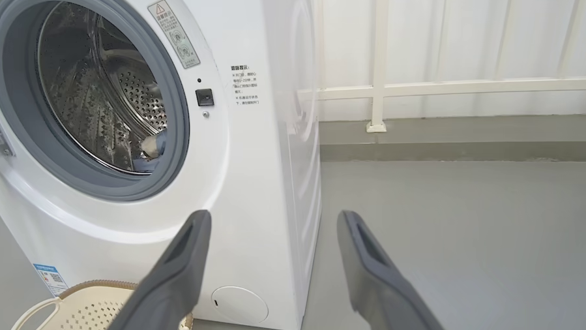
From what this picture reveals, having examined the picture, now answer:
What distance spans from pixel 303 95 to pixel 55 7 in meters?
0.419

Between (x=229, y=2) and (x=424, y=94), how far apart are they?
96.7 cm

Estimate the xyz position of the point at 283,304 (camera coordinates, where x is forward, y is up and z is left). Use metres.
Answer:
(0.548, -0.241, 0.016)

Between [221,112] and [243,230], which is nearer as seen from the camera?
[221,112]

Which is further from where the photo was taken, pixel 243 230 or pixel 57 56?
pixel 57 56

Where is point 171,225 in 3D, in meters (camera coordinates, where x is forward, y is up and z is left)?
(0.529, -0.103, 0.206)

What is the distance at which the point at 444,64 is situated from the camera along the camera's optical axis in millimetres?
1141

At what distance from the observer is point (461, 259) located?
2.415 ft

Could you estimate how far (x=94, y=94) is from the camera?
2.482ft

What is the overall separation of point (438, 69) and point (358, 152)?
385mm

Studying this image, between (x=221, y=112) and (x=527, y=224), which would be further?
(x=527, y=224)

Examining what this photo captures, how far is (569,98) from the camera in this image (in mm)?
1197

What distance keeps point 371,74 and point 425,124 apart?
294 millimetres

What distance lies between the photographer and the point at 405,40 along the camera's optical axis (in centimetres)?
111.7

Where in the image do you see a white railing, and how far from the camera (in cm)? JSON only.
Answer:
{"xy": [433, 87], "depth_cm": 113.1}

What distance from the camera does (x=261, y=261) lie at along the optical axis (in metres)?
0.506

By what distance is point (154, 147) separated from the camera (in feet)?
2.147

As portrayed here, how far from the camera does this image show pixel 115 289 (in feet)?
1.859
